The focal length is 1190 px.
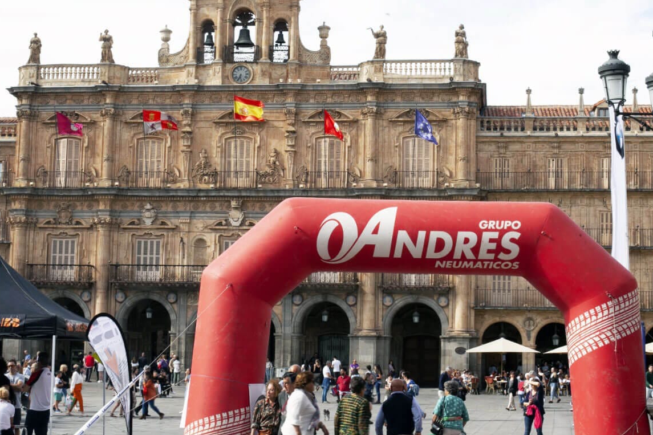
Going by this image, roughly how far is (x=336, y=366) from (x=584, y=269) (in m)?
27.7

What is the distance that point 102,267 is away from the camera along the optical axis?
162ft

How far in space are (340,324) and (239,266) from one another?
3455 centimetres

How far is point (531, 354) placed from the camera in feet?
156

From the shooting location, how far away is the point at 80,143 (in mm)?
50467

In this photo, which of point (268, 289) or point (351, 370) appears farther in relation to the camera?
point (351, 370)

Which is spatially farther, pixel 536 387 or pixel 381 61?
pixel 381 61

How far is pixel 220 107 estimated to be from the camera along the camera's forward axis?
49549 millimetres

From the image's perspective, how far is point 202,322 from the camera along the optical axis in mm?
16590

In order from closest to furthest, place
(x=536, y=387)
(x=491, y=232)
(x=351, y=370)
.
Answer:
1. (x=491, y=232)
2. (x=536, y=387)
3. (x=351, y=370)

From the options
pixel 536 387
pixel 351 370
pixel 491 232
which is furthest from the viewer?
pixel 351 370

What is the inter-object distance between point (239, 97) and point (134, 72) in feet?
17.4

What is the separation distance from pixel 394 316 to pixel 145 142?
1279 centimetres

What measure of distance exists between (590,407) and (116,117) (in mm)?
37176

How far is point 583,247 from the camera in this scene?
1605cm

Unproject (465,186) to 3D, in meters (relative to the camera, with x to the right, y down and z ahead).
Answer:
(5.58, -1.24, 47.84)

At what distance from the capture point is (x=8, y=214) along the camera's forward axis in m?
50.4

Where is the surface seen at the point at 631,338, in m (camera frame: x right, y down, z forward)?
(4.05, 1.61, 15.84)

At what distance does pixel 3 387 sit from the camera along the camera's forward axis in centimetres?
1682

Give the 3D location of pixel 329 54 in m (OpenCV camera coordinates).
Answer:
(0.12, -6.89, 50.00)

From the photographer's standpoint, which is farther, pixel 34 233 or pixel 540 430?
pixel 34 233

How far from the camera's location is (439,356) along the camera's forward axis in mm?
50135

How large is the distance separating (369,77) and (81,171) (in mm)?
12868
